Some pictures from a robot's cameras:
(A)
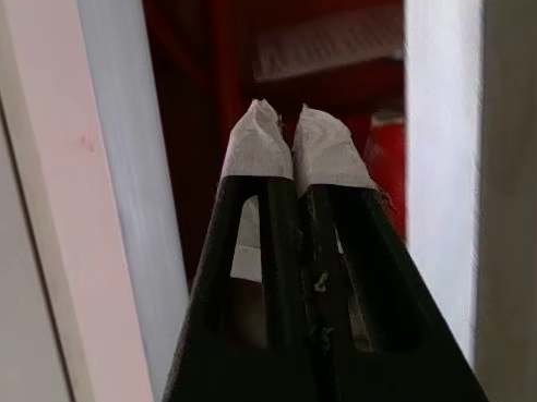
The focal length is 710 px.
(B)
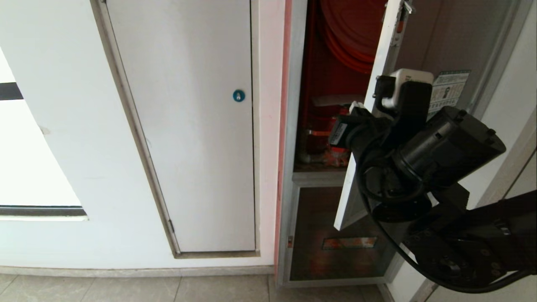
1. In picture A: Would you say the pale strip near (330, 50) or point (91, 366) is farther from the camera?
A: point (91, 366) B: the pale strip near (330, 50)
A: point (91, 366)
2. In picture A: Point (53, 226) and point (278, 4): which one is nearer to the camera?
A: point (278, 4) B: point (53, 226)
A: point (278, 4)
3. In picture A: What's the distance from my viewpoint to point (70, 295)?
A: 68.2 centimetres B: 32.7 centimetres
A: 68.2 centimetres
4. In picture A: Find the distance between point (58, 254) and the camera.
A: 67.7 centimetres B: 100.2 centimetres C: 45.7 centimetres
A: 67.7 centimetres
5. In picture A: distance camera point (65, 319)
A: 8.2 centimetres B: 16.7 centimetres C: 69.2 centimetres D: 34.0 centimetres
C: 69.2 centimetres
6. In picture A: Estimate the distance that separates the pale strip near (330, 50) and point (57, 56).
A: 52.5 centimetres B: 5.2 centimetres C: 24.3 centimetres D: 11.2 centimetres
C: 24.3 centimetres
